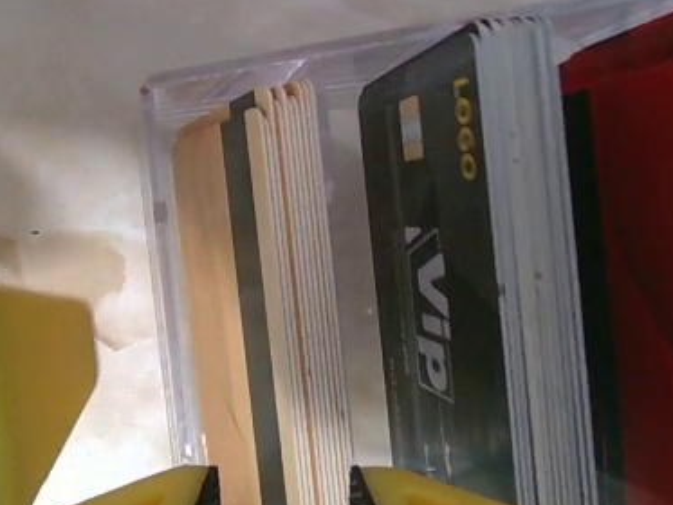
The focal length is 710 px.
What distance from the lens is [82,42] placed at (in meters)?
0.18

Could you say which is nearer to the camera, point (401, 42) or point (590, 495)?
point (590, 495)

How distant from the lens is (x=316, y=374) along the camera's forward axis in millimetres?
123

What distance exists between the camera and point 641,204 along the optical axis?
111 millimetres

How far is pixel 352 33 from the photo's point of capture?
17.0 centimetres

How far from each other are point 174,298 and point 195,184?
0.133 feet

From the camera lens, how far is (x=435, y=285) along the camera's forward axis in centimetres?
12.2

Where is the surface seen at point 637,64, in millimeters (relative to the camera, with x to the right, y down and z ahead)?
(46, -29, 111)

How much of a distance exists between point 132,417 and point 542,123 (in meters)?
0.13

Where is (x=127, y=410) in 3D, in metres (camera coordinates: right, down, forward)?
(-0.054, 0.041, 0.182)

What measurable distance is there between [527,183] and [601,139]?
0.067 ft

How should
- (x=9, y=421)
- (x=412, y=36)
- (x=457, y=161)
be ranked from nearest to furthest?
1. (x=9, y=421)
2. (x=457, y=161)
3. (x=412, y=36)

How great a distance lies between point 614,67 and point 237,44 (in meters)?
0.09

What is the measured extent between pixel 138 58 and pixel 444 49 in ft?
0.31

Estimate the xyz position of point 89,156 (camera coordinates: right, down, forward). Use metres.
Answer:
(-0.064, -0.025, 0.178)

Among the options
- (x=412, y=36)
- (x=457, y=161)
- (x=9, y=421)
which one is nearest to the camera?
(x=9, y=421)

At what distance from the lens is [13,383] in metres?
0.09

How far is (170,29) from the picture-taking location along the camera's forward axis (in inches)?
6.83

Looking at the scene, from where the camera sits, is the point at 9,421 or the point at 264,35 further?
the point at 264,35

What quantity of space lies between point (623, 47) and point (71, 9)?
0.13 m

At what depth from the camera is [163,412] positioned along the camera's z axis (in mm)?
181

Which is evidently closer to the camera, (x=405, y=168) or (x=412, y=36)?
(x=405, y=168)

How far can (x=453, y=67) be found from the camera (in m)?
0.11
